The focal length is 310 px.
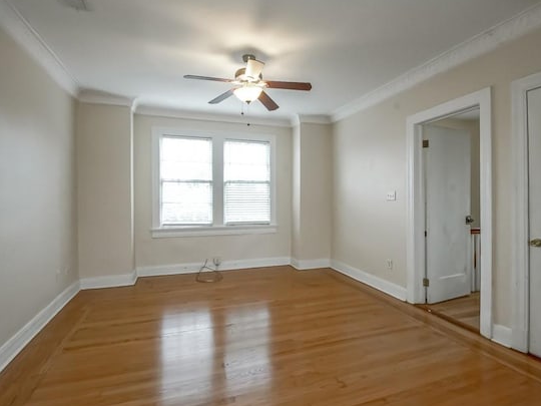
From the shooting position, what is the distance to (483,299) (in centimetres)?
269

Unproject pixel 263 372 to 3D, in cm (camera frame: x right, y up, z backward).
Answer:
(-4, -122, -226)

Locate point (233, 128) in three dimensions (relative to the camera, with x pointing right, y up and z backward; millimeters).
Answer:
(-623, 1288, -5410)

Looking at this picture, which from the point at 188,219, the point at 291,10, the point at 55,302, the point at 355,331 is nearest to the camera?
the point at 291,10

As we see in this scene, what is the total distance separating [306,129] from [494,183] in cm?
326

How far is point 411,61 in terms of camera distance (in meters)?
3.13

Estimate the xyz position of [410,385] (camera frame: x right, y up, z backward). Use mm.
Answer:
(949, -1234, -2062)

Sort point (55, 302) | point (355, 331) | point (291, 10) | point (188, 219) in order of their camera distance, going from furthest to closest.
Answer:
point (188, 219), point (55, 302), point (355, 331), point (291, 10)

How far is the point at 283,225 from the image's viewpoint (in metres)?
5.71

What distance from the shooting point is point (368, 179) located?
14.4ft

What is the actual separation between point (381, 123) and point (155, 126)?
3464 millimetres

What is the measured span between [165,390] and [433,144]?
3.55 meters

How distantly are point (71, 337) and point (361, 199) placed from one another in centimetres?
378

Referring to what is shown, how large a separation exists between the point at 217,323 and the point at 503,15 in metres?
3.64

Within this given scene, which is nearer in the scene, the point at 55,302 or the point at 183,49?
the point at 183,49

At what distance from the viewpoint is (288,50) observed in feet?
9.63

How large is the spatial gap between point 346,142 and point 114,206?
3.59 m

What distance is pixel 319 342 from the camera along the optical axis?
8.87 feet

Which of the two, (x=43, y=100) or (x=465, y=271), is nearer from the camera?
(x=43, y=100)

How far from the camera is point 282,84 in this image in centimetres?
292

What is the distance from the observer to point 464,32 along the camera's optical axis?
254 cm

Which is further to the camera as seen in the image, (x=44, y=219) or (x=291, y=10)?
(x=44, y=219)

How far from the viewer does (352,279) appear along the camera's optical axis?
15.5 ft
